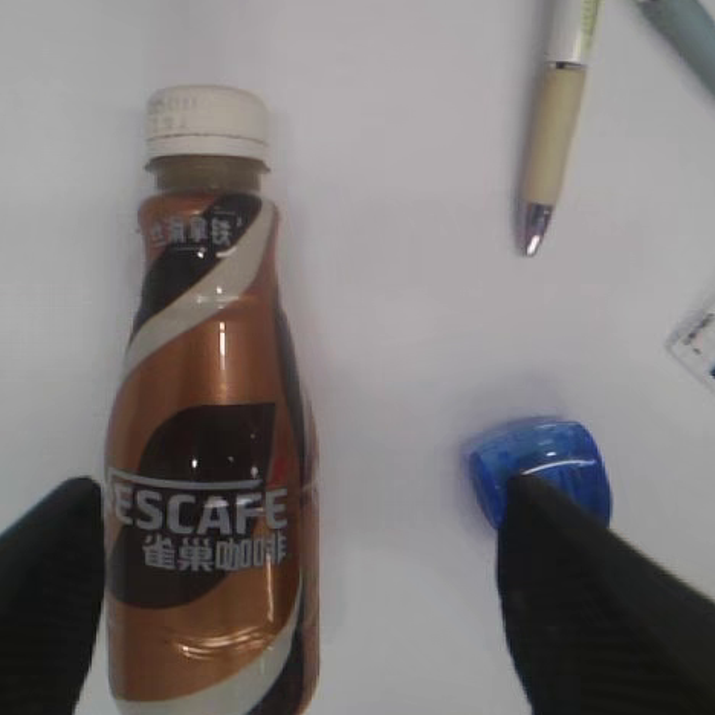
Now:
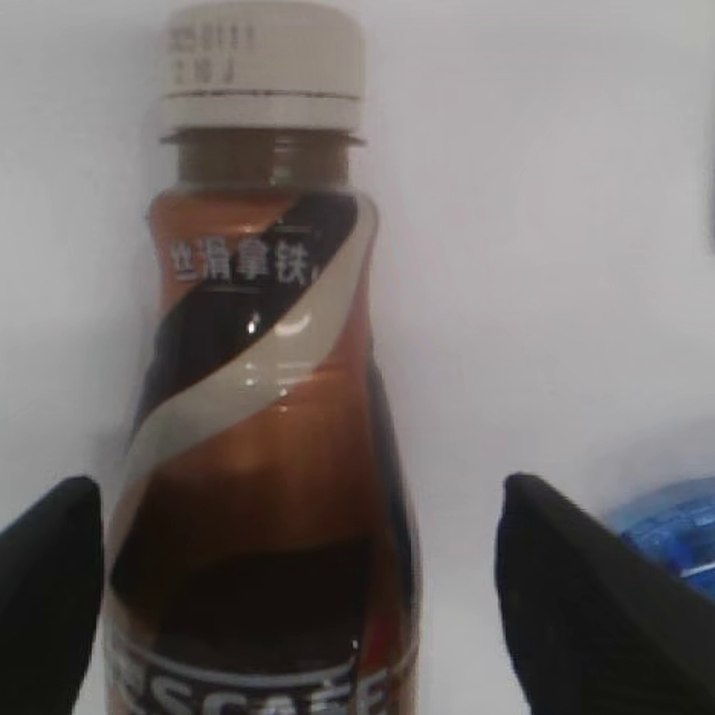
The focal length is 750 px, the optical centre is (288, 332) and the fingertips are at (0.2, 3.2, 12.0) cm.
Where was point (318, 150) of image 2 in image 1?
[238, 169]
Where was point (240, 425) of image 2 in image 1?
[192, 329]
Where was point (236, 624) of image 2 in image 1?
[189, 449]
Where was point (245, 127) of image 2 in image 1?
[192, 154]
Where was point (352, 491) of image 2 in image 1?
[262, 373]
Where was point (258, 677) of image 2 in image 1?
[203, 483]
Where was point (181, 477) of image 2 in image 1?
[156, 364]
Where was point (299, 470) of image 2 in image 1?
[228, 357]
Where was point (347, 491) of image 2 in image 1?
[259, 373]
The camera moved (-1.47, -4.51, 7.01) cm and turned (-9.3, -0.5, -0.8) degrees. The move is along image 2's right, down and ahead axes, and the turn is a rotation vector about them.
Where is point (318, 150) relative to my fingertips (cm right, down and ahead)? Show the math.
In image 1: (238, 169)
Lens distortion: small
Without the rotation = (238, 169) rotated by (9.3, 0.5, 0.8) degrees = (245, 35)
Disparity in y = 35 - 150 = -115 px
Pixels from centre = 35 - 332 = -297 px
Depth = (focal length * move down - pixels from centre * move ahead) / disparity = (750 * (-4.51) - (-297) * 7.01) / (-115) = (-3382.5 - (-2081.97)) / (-115) = -1300.53 / (-115) = 11.3 cm
Right of the camera = (x - centre x) * depth / focal length = (318 - 288) * 11.3 / 750 = 0.5 cm
Down from the camera = (y - centre y) * depth / focal length = (150 - 332) * 11.3 / 750 = -2.7 cm
Offset = (right, down, depth) - fingertips = (0.5, -2.7, 11.3) - (0.2, 3.2, 12.0) = (0.3, -5.9, -0.7) cm
Between the fingers? no
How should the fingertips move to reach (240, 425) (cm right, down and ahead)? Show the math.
In image 1: (192, 329)
Lens distortion: small
Without the rotation = (192, 329) rotated by (9.3, 0.5, 0.8) degrees = (198, 205)
Disparity in y = 205 - 425 = -220 px
Pixels from centre = 205 - 332 = -127 px
Depth = (focal length * move down - pixels from centre * move ahead) / disparity = (750 * (-4.51) - (-127) * 7.01) / (-220) = (-3382.5 - (-890.27)) / (-220) = -2492.23 / (-220) = 11.3 cm
Right of the camera = (x - centre x) * depth / focal length = (240 - 288) * 11.3 / 750 = -0.7 cm
Down from the camera = (y - centre y) * depth / focal length = (425 - 332) * 11.3 / 750 = 1.4 cm
Offset = (right, down, depth) - fingertips = (-0.7, 1.4, 11.3) - (0.2, 3.2, 12.0) = (-0.9, -1.8, -0.7) cm
Between the fingers? no
